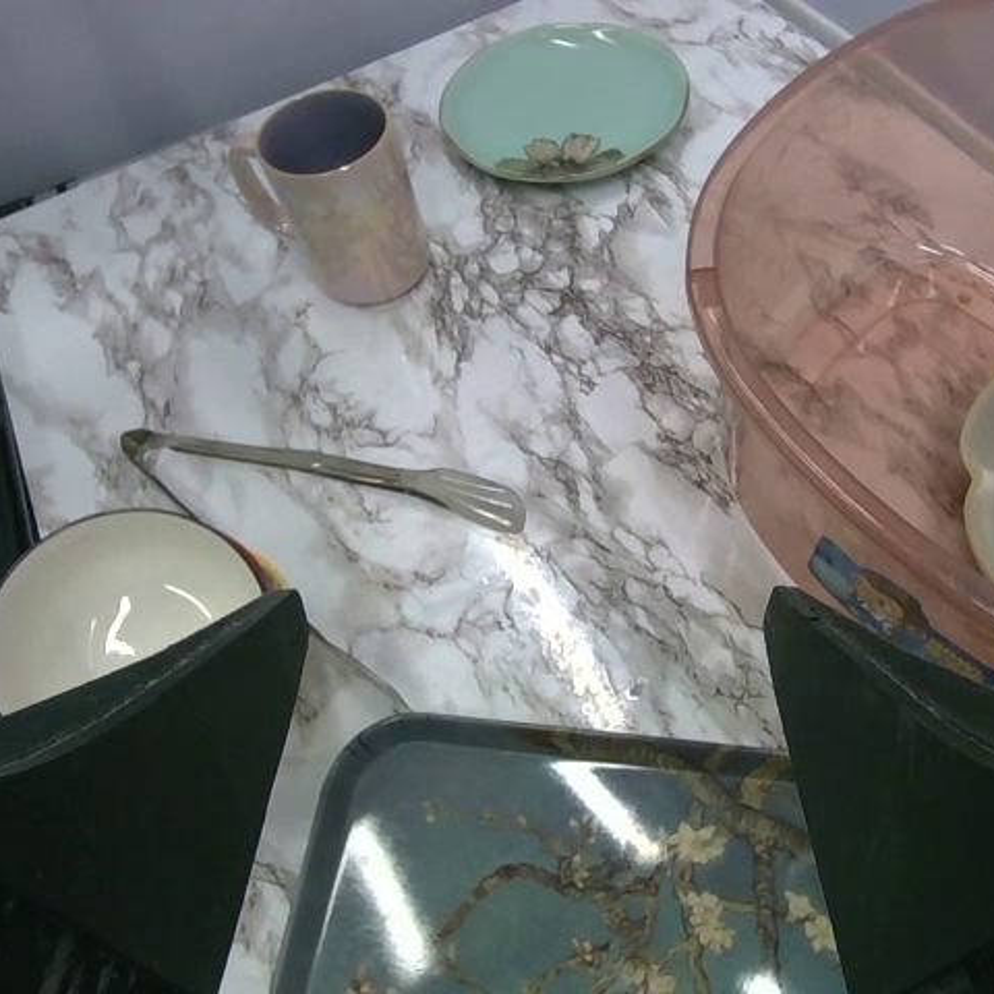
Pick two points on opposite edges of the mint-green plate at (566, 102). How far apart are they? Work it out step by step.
Real size ≈ 19.9 cm
Edge pixels: (442, 102), (686, 102)
Size in the image = 686 - 442 = 244 px
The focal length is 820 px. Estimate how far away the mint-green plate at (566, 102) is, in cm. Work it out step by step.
Depth = focal length * real size / size in the image = 820 * 19.9 / 244 = 66.9 cm
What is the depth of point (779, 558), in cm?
43.8
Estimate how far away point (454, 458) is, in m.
0.516
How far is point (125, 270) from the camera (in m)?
0.628
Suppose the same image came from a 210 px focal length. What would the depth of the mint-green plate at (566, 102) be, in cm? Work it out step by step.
Depth = focal length * real size / size in the image = 210 * 19.9 / 244 = 17.1 cm
